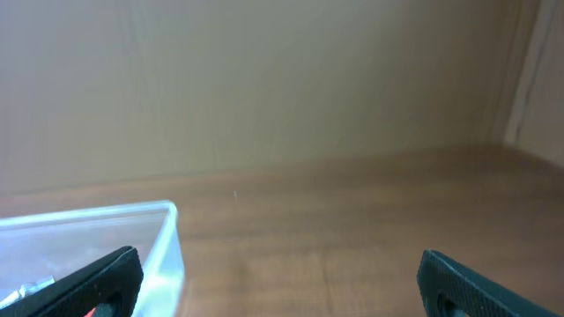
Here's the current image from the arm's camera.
Q: how much to nudge the hand left or right for the container seen at (54,242)
(in meters) Reply in plain English.
A: Seen from the wrist camera, the container seen at (54,242) is offset from the fingertips by 0.276 metres left.
Q: I need the approach-axis distance from the fingertips to the container seen at (54,242). (in meters) Reply in plain English.
A: In the gripper's forward direction, the gap from the tips to the container seen at (54,242) measures 0.197 metres.
